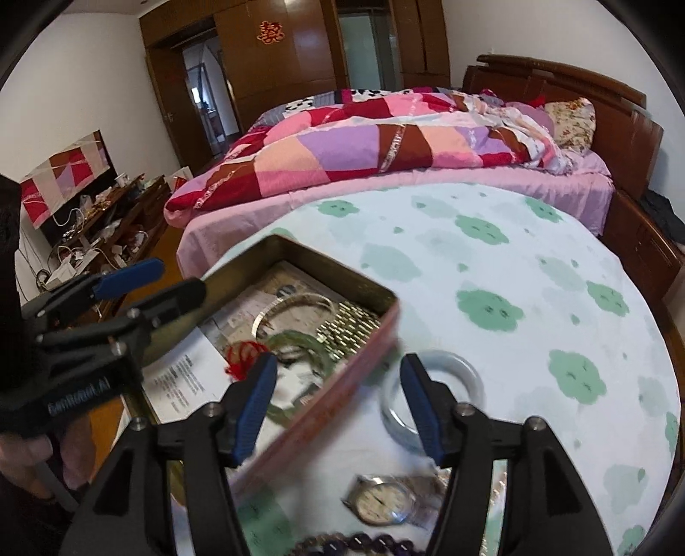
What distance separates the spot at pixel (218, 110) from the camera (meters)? It's about 3.428 meters away.
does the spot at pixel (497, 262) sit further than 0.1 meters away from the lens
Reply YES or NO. YES
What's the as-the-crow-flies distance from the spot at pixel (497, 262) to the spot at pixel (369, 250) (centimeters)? Close to 14.3 centimeters.
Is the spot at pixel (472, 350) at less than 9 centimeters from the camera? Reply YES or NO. NO
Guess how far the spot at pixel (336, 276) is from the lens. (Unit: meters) I'd say 0.223 meters.
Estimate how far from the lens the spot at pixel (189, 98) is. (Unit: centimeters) About 256.4 centimeters.
